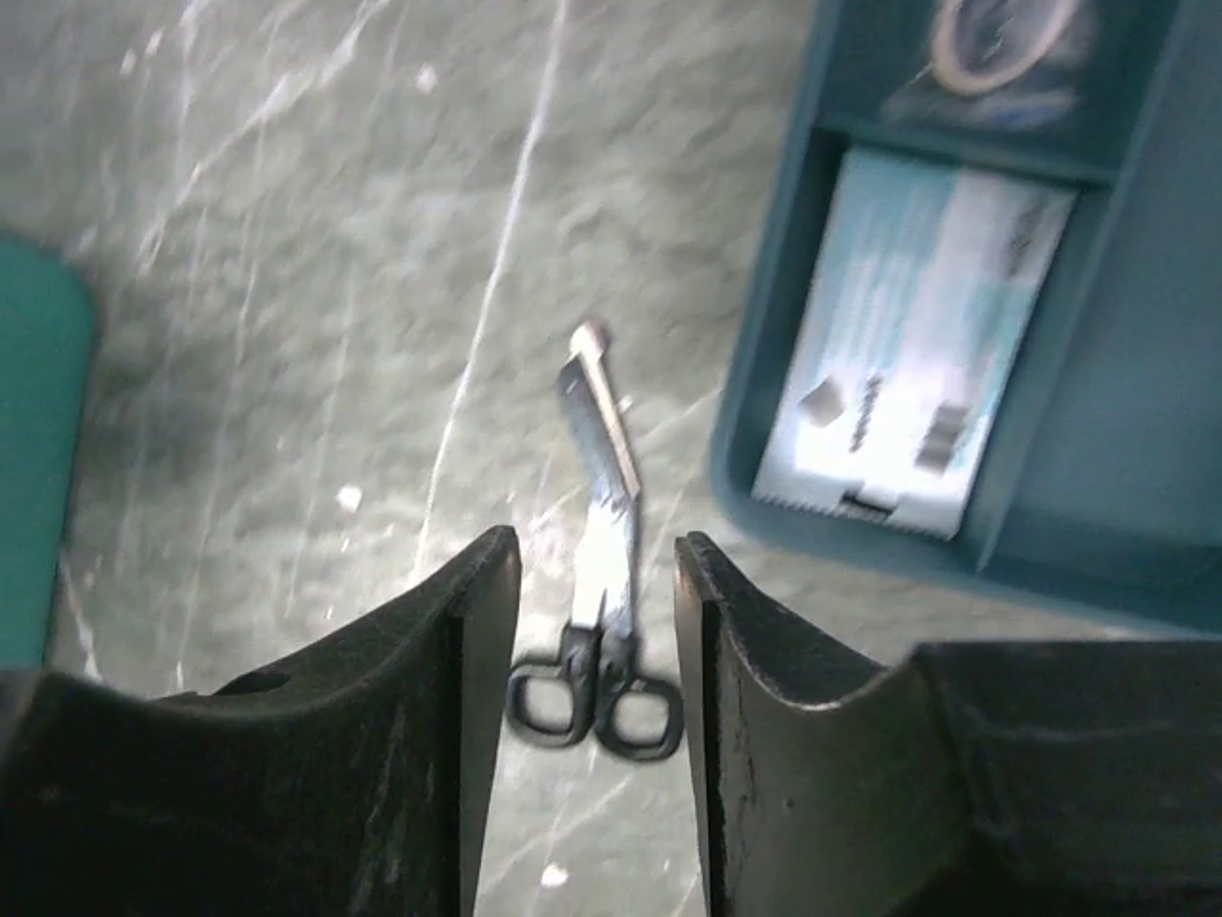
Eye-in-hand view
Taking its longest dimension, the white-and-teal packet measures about 98 millimeters.
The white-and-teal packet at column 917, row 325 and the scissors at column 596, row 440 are 98 millimeters apart.
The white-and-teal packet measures 59 millimeters across.
